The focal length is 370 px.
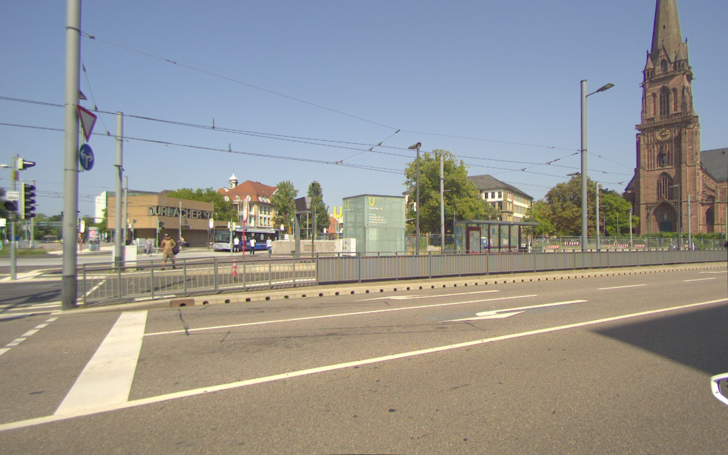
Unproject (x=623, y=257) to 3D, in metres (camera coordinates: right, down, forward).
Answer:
(13.59, 1.40, 19.79)

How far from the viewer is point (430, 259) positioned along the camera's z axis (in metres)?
13.4

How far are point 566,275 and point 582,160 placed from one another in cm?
615

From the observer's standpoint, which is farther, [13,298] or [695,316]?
[13,298]

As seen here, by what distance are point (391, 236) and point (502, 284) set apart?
47.7 feet

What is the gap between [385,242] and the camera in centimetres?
2538

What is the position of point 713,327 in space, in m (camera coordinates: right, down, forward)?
(5.70, 1.54, 6.13)

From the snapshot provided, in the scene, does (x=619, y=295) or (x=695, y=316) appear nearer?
(x=695, y=316)

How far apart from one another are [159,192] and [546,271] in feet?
182

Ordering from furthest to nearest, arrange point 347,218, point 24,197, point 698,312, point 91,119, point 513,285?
point 347,218 > point 24,197 > point 513,285 > point 91,119 > point 698,312

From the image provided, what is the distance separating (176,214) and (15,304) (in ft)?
180

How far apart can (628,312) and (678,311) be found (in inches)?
44.7

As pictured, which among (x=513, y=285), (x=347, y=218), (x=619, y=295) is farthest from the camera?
(x=347, y=218)

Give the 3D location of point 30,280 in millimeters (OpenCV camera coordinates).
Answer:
(-12487, 1786, 13842)

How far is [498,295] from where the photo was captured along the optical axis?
377 inches

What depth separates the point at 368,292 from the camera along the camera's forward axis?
10.7 meters

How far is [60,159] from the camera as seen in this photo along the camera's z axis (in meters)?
8.26

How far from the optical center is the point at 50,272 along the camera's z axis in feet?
52.0

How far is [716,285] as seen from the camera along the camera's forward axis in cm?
1180

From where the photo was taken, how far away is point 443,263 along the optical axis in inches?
536

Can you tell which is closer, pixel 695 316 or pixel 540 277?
pixel 695 316

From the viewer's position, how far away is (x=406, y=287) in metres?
11.7

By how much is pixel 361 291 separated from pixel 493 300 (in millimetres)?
3821
